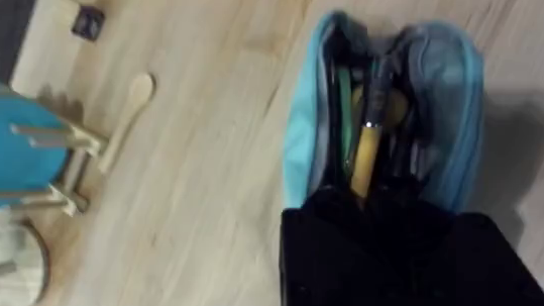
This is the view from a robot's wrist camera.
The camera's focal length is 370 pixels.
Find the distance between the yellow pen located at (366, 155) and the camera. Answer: It's roughly 192 millimeters from the lens.
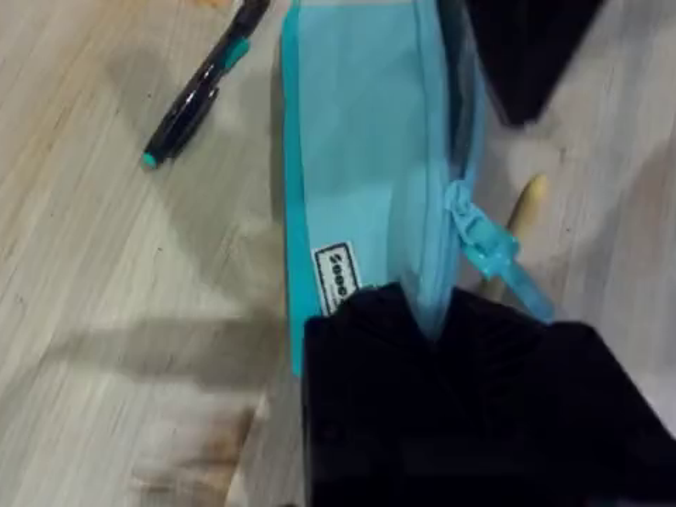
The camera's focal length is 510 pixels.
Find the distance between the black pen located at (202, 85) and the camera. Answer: It's roughly 276 millimeters from the lens.
